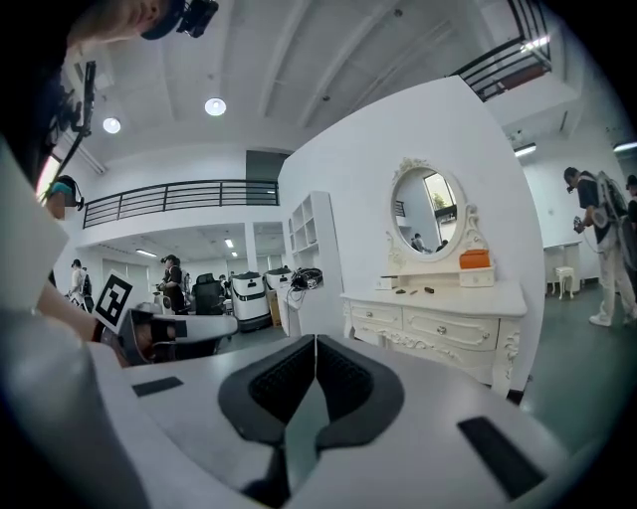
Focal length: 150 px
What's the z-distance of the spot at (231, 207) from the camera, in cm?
324.6 cm

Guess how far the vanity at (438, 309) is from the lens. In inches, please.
18.2 in

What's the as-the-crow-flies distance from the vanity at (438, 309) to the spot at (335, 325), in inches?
52.2 in

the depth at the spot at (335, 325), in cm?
163.5 cm

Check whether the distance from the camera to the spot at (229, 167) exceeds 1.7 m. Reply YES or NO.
YES

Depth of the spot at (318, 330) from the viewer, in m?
1.529 m

